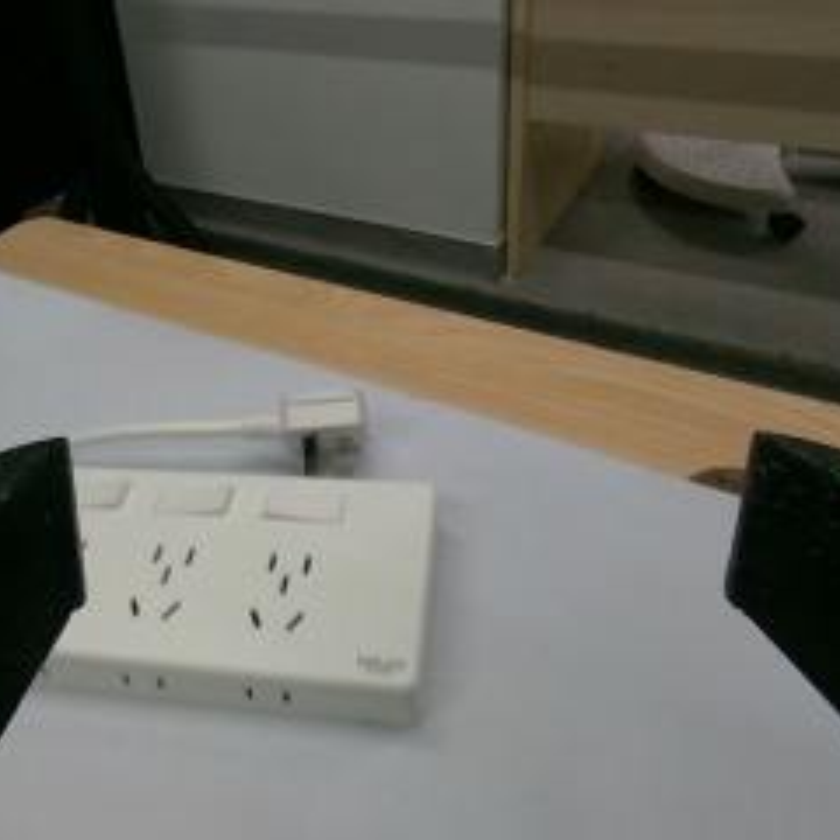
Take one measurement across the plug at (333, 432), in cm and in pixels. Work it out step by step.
True size ≈ 3.2 cm
Opposite edges: (285, 432), (362, 432)
Size in the image = 362 - 285 = 77 px
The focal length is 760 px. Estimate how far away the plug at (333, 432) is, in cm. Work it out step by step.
Distance from the camera = focal length * true size / size in the image = 760 * 3.2 / 77 = 31.6 cm
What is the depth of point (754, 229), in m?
1.598
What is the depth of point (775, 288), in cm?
144.1
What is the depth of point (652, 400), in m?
0.378
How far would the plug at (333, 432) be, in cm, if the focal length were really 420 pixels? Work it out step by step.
Distance from the camera = focal length * true size / size in the image = 420 * 3.2 / 77 = 17.5 cm
